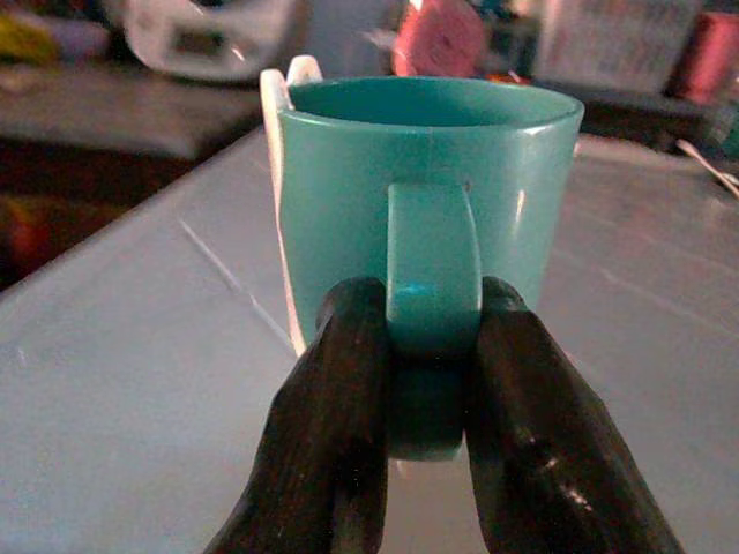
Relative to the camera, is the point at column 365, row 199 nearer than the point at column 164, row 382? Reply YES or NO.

YES

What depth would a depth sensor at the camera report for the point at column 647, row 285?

32.0 cm

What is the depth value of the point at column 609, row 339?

24.8 cm

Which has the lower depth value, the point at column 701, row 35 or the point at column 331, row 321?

The point at column 331, row 321

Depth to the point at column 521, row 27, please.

73.9 cm

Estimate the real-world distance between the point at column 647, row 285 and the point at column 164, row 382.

30.6 cm

